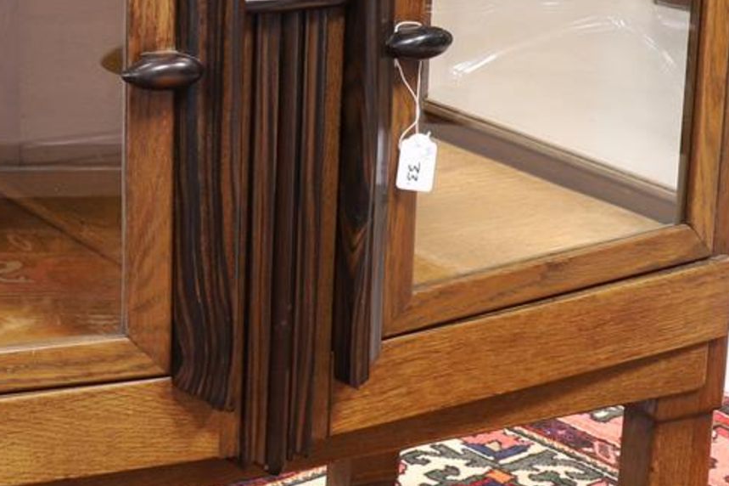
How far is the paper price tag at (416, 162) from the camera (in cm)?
148.7
